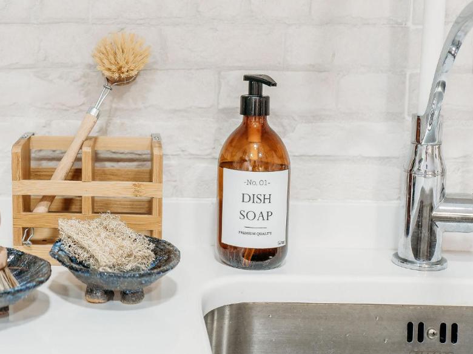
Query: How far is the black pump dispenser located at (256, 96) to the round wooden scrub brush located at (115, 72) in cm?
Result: roughly 15.5cm
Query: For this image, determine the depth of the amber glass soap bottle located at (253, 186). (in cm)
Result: roughly 104.5cm
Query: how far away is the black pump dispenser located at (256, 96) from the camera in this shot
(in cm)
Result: roughly 104.4cm
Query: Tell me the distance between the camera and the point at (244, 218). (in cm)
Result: roughly 105.1cm
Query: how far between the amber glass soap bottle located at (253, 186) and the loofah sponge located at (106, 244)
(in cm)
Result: roughly 18.2cm
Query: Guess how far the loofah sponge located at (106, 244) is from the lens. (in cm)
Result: roughly 95.9cm
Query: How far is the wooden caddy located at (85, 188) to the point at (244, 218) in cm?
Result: roughly 17.2cm
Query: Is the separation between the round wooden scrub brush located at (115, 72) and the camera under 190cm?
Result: yes
